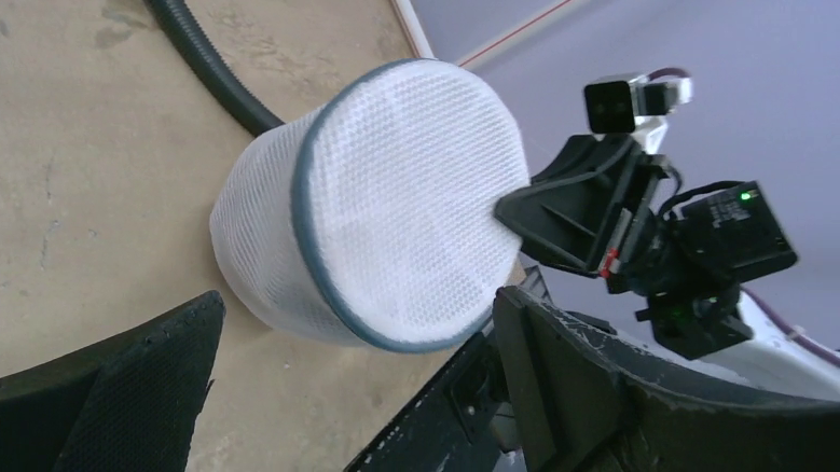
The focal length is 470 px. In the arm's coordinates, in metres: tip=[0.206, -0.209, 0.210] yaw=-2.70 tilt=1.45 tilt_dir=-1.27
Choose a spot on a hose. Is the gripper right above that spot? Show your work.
Hose: pixel (241, 105)
Where the gripper would land: (106, 383)
Offset right in the picture ≈ 0.030 m
Offset up in the picture ≈ 0.227 m
Picture right, in the arm's axes = (cos(yaw), sin(yaw)) = (cos(-2.70), sin(-2.70)) = (-0.904, -0.427)
Picture up, in the arm's axes = (-sin(yaw), cos(yaw)) = (0.427, -0.904)
Move = offset right × picture right + offset up × picture up = 0.030 × (-0.904, -0.427) + 0.227 × (0.427, -0.904) = (0.070, -0.218) m
Goal = tip + move = (0.206, -0.209) + (0.070, -0.218) = (0.276, -0.427) m
Distance to move = √(0.070² + (-0.218)²) = 0.229 m
Lined up (within 0.02 m)? 0.229 ≥ 0.02, so no
